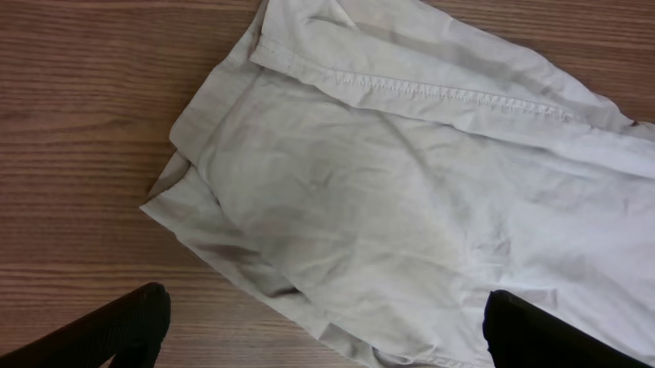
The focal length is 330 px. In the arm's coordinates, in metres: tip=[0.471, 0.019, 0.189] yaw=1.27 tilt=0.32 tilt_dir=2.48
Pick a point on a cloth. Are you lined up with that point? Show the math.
Cloth: at (415, 175)
Spot straight below the gripper: (301, 189)
Gap right in the image ≈ 0.101 m
Gap up in the image ≈ 0.012 m
Image right, in the arm's axes = (cos(yaw), sin(yaw)) = (cos(1.27), sin(1.27)) = (0.296, 0.955)
Image up, in the arm's axes = (-sin(yaw), cos(yaw)) = (-0.955, 0.296)
Move = gap right × image right + gap up × image up = 0.101 × (0.296, 0.955) + 0.012 × (-0.955, 0.296) = (0.018, 0.100) m
Goal = tip + move = (0.471, 0.019) + (0.018, 0.100) = (0.489, 0.119) m
Length of the move = √(0.018² + 0.100²) = 0.102 m
Lined up (within 0.02 m)? 0.102 ≥ 0.02, so no
